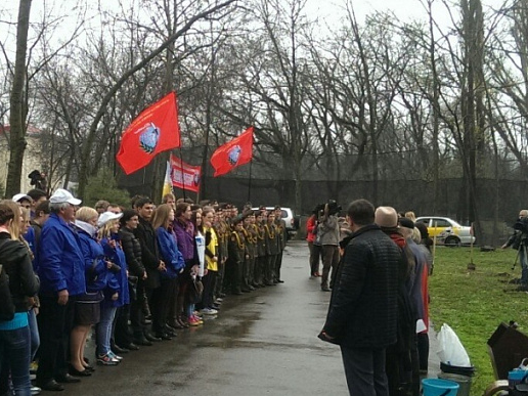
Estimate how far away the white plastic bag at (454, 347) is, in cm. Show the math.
Endpoints: (444, 323), (457, 366)
Physical size ~ 38.7 cm
Apparent size = sqrt((457 - 444)**2 + (366 - 323)**2) = 45 px
Focal length ~ 760 px
Distance = focal length * physical size / apparent size = 760 * 38.7 / 45 = 653.6 cm
